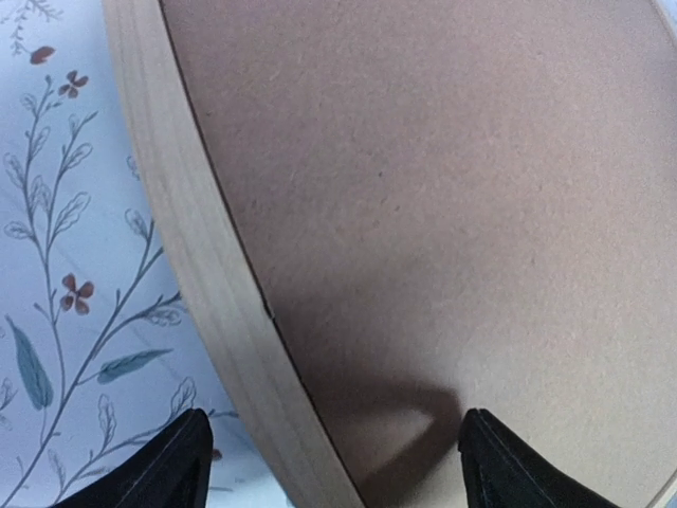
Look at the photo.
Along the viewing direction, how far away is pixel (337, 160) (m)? 0.094 metres
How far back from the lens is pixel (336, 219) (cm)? 9.3 centimetres
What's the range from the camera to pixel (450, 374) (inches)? 3.8 inches
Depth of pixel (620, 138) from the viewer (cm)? 11.8 centimetres
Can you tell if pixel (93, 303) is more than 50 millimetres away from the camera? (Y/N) Y
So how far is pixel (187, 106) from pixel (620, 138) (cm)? 16.7 centimetres
